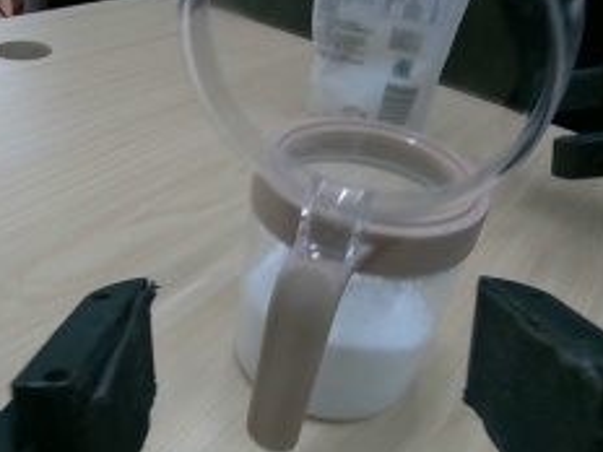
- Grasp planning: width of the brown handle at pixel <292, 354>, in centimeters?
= 1.6
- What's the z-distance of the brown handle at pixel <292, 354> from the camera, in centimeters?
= 15.2
